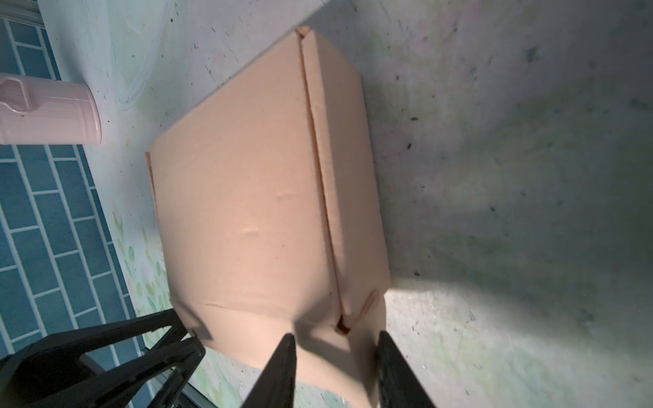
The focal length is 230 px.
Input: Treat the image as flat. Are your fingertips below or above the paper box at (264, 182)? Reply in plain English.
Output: In the image, the fingertips are below the paper box at (264, 182).
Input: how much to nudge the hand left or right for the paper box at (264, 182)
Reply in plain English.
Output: That's 2.8 cm to the left.
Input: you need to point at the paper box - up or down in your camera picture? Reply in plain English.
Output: Camera frame says up.
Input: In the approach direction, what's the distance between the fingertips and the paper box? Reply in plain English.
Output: 2.9 cm.
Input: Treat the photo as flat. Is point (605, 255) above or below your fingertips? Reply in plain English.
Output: In the photo, point (605, 255) is above the fingertips.
